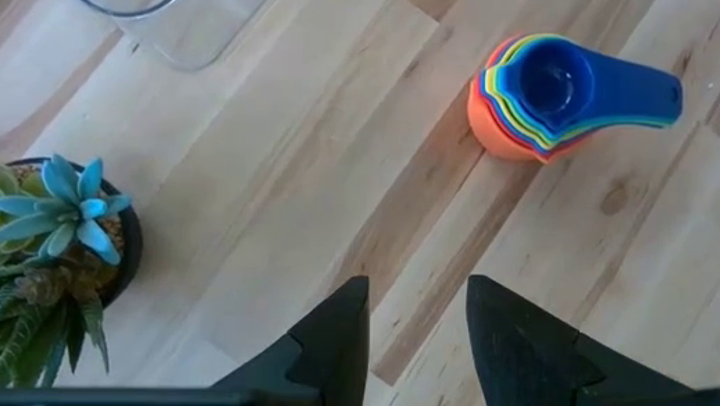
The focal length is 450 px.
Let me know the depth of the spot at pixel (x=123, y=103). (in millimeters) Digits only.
337
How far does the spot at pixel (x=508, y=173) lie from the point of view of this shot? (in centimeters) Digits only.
35.0
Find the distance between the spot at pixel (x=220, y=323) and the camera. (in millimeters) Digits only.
326
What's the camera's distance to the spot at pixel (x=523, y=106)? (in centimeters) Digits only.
28.2
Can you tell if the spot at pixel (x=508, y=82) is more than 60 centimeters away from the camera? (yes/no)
no
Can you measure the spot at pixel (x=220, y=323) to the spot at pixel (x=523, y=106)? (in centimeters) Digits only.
25.6
